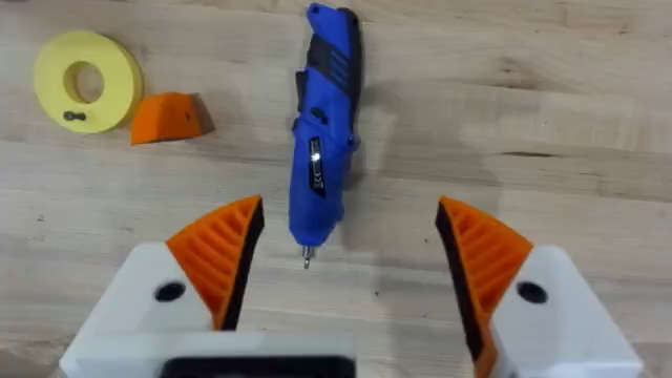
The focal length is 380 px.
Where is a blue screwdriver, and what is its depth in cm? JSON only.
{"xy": [330, 77], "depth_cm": 31.4}
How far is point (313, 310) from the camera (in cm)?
38.7
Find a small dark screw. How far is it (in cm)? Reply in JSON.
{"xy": [70, 116], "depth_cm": 33.2}
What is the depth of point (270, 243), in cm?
37.6
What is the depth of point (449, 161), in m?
0.36
